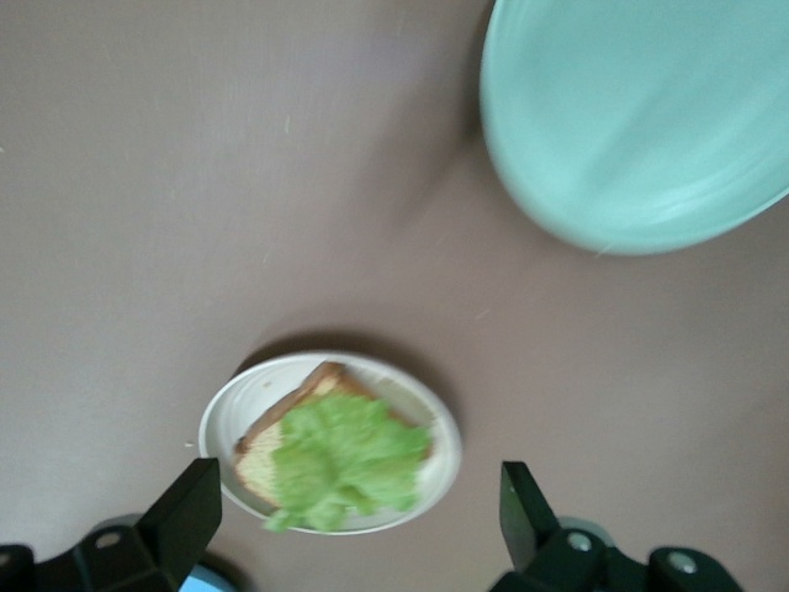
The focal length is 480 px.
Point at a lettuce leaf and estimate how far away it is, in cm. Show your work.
Pixel: (347, 456)
Edges: (272, 458), (417, 473)
Size in the image = √((417 − 272)² + (473 − 458)²) = 146 px
Actual size ≈ 11.0 cm
Depth = focal length × actual size ÷ size in the image = 480 × 11.0 ÷ 146 = 36.2 cm
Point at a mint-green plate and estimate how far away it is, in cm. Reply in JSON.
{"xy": [636, 114], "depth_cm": 25.8}
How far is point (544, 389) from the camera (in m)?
0.367
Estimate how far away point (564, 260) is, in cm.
31.1
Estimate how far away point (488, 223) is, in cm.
29.9
